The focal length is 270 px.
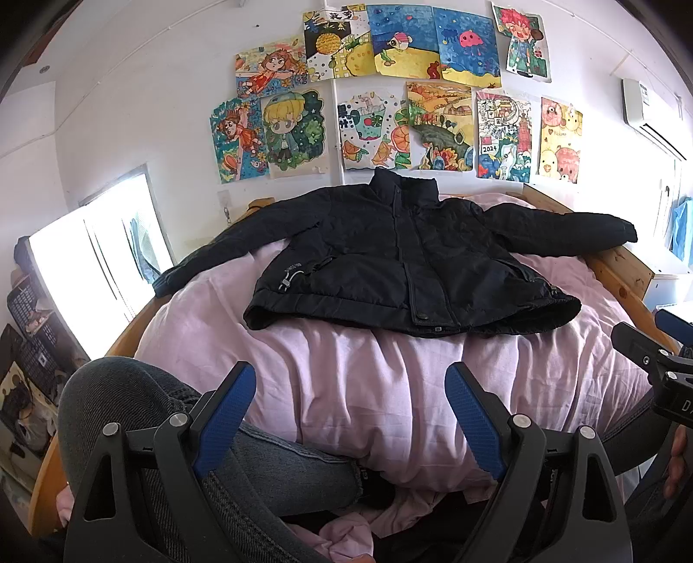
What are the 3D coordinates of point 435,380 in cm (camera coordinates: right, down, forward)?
(9.8, 10.2, 27.8)

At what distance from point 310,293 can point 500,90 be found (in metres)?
1.06

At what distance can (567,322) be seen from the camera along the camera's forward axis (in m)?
0.27

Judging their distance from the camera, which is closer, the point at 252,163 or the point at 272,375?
the point at 272,375

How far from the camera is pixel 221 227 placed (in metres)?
1.14

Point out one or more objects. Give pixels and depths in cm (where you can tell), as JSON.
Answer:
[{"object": "bright window", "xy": [95, 251]}, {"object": "black padded jacket", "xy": [389, 256]}, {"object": "pink duvet", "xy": [368, 381], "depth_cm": 28.4}]

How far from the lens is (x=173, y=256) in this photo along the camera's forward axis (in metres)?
1.27

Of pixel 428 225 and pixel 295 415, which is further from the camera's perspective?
pixel 428 225

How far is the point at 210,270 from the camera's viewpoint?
1.488 ft

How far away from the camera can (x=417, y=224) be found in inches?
27.12

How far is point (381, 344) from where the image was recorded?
30.9 cm

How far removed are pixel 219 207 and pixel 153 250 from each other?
60.7 cm

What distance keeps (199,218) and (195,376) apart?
1.09m

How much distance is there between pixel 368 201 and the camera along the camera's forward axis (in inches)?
29.41

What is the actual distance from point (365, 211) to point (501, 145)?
0.67m

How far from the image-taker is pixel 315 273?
365 millimetres

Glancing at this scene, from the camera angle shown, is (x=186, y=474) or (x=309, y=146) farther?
(x=309, y=146)

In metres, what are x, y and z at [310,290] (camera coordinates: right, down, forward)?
(-0.048, -0.001, 0.336)
